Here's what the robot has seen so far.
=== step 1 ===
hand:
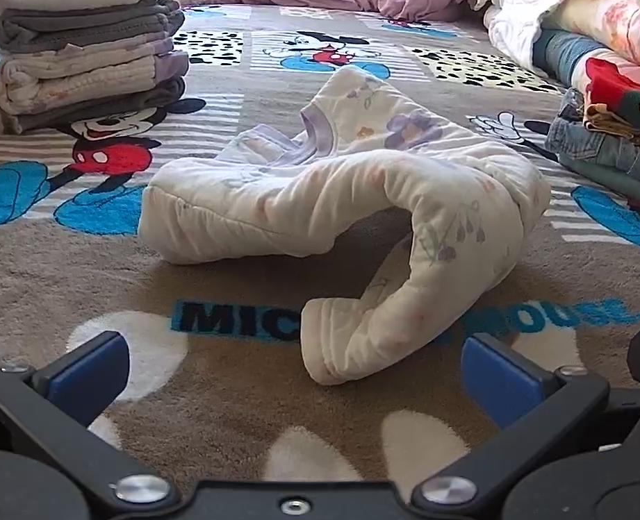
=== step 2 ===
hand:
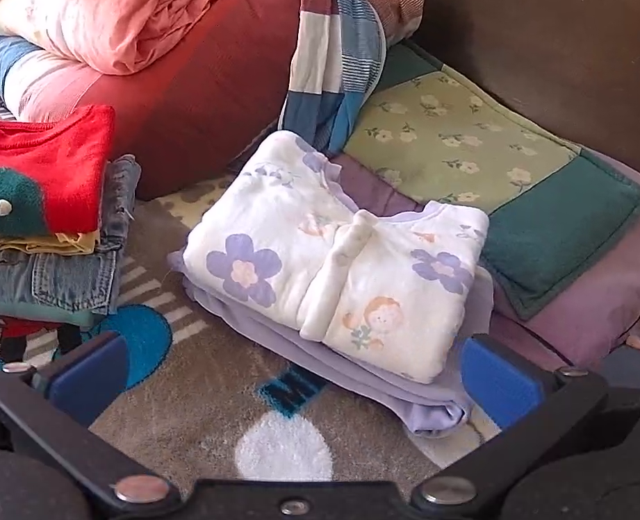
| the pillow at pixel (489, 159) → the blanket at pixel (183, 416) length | 413 millimeters |
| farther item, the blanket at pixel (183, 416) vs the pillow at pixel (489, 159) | the pillow |
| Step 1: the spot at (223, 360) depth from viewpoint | 286 millimeters |
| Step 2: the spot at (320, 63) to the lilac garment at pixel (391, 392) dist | 390 millimeters |
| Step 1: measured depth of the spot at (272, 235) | 301 millimeters |
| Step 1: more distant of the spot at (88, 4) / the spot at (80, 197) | the spot at (88, 4) |
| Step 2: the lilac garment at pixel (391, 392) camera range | 359 millimeters |
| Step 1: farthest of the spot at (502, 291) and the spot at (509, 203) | the spot at (502, 291) |
